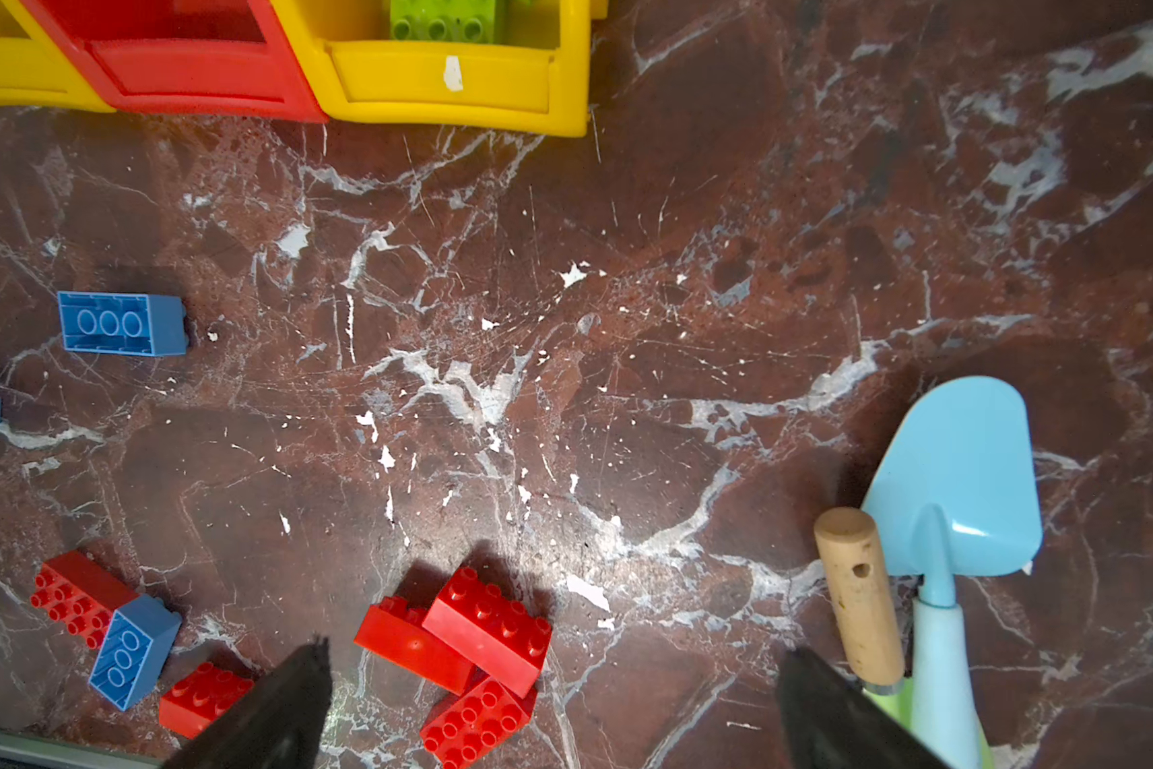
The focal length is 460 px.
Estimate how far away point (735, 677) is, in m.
0.242
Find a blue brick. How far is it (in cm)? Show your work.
Position in the image: (108, 324)
Edge pixels: (61, 322), (183, 326)
Size in pixels = √((183 - 61)² + (326 - 322)²) = 122 px
Real size ≈ 7.3 cm
Depth = focal length · real size / size in pixels = 460 · 7.3 / 122 = 27.5 cm
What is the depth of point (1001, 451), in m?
0.187
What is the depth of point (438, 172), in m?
0.232
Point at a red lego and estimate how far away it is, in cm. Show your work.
Position in the image: (391, 633)
Edge pixels: (366, 615), (474, 669)
Size in pixels = √((474 - 366)² + (669 - 615)²) = 121 px
Real size ≈ 6.4 cm
Depth = focal length · real size / size in pixels = 460 · 6.4 / 121 = 24.3 cm
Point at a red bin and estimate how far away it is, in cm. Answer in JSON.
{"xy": [162, 54], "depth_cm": 20.3}
